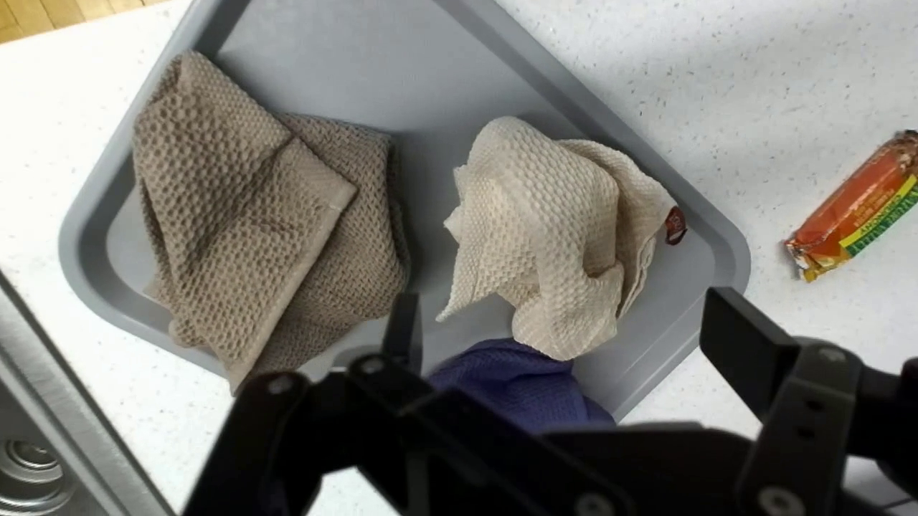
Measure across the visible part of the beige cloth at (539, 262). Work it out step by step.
Physical size ≈ 14.2 cm
Edges: (515, 338), (580, 140)
Size in pixels = sqrt((580 - 515)^2 + (338 - 140)^2) = 208 px
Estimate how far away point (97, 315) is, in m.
0.35
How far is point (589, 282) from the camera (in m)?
0.28
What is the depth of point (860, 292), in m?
0.44
